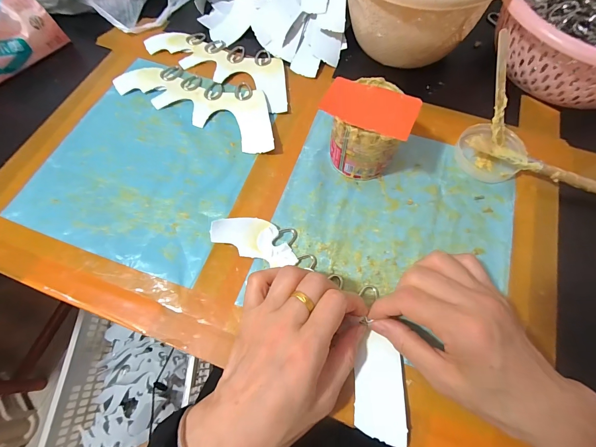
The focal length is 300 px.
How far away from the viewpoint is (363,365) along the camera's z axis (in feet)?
0.782

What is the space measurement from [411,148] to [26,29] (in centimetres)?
48.9

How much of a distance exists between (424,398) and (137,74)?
45.9 cm

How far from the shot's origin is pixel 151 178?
32.1 centimetres

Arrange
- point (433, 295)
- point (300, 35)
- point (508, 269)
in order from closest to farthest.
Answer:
point (433, 295) → point (508, 269) → point (300, 35)

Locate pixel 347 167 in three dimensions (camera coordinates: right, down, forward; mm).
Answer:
(50, -56, 298)

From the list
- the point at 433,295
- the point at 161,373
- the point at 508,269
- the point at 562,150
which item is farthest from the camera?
the point at 161,373

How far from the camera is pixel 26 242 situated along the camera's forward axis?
29.0 centimetres

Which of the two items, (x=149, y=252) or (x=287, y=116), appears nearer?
(x=149, y=252)

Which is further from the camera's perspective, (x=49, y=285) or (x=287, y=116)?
(x=287, y=116)

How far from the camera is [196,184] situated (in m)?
0.313

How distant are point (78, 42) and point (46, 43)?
0.171 ft

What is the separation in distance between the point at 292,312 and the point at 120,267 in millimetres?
182

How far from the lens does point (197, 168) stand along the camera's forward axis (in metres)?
0.322

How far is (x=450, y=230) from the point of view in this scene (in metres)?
0.285

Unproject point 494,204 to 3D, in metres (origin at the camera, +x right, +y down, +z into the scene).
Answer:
(0.194, -0.018, 0.291)

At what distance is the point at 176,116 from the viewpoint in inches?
13.76

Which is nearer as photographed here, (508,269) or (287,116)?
(508,269)

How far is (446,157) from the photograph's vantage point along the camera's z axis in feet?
1.041

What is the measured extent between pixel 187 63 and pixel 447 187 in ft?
1.151

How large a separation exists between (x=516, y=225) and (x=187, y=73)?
16.14 inches

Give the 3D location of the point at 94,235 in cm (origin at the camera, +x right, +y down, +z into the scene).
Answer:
(-20.2, 1.2, 29.4)

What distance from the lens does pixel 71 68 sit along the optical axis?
0.431 m
